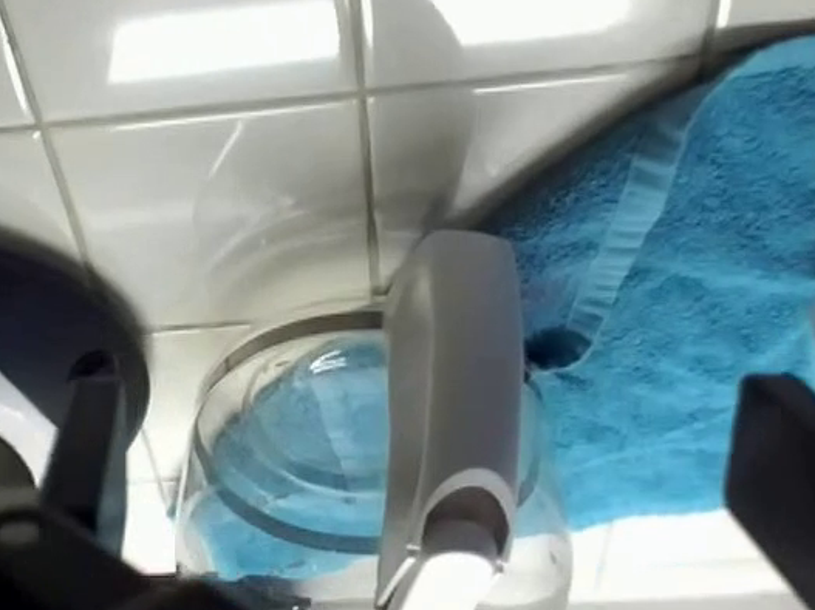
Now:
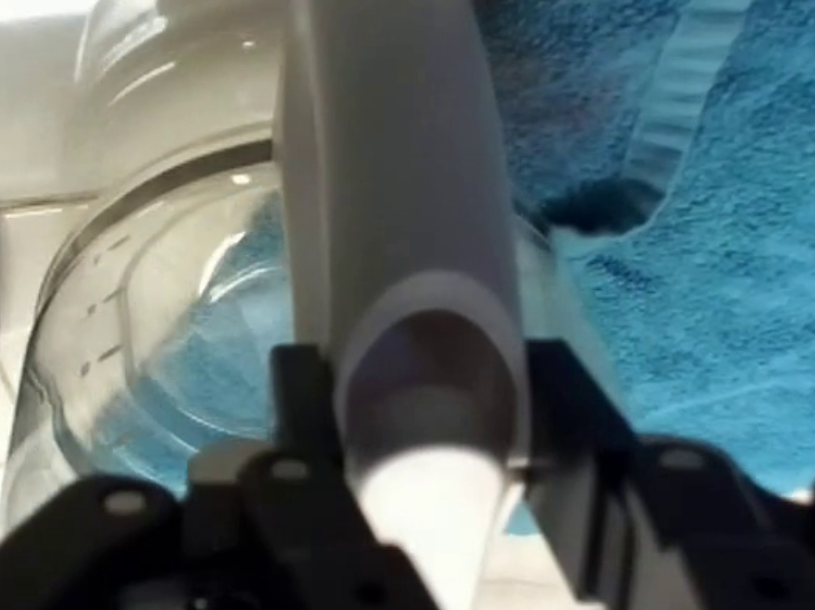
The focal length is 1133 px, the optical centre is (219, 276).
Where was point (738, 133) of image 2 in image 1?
[641, 301]
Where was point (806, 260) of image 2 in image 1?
[686, 376]
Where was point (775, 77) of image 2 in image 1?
[663, 274]
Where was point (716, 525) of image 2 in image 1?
on the gripper
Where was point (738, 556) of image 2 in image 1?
on the gripper
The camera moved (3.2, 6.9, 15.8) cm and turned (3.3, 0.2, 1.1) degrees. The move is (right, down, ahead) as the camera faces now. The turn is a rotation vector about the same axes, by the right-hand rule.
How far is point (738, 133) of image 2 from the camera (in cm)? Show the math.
Match in image 1: (641, 301)
Lens distortion: small
With the camera's turn undone = (641, 301) rotated by (-3.3, -0.2, -1.1) degrees = (639, 358)
Parallax in y = 358 - 133 = 225 px
Pixels from centre = 358 - 276 = 82 px
Depth = (focal length × move down - pixels from centre × move ahead) / parallax = (1133 × 6.9 - 82 × 15.8) / 225 = (7817.7 - 1295.6) / 225 = 6522.1 / 225 = 29.0 cm
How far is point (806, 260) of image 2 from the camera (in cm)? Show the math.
Match in image 1: (686, 376)
Lens distortion: small
With the camera's turn undone = (686, 376) rotated by (-3.3, -0.2, -1.1) degrees = (687, 433)
Parallax in y = 433 - 260 = 173 px
Pixels from centre = 433 - 276 = 157 px
Depth = (focal length × move down - pixels from centre × move ahead) / parallax = (1133 × 6.9 - 157 × 15.8) / 173 = (7817.7 - 2480.6) / 173 = 5337.1 / 173 = 30.9 cm
